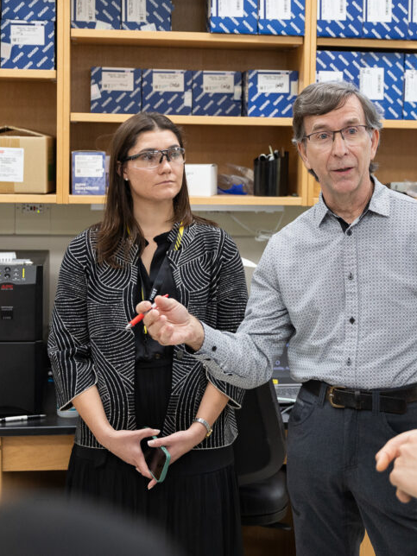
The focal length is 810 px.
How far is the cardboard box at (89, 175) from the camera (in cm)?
297.7
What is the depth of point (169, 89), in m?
3.111
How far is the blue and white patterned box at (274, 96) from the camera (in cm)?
310.5
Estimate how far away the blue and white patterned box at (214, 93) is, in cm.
316.6
